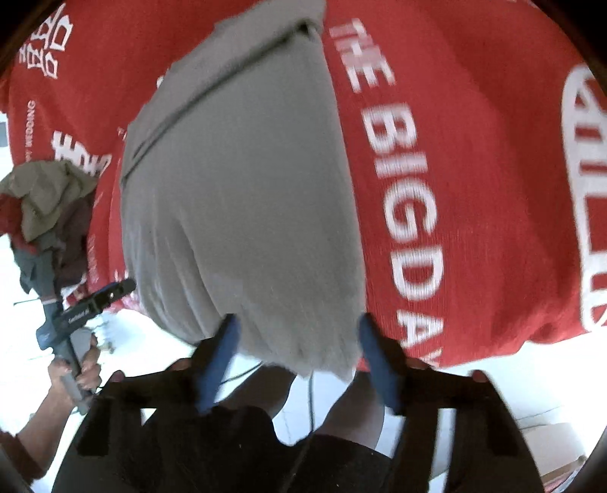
Query: Tell me which of the point at (326, 131) and the point at (142, 122) sits nearer to the lens.
Result: The point at (326, 131).
Query: From where the camera is, is the point at (396, 160) the more distant one compared to the point at (270, 63)? Return a boolean.
Result: False
Query: Locate a grey garment with one point.
Result: (243, 197)
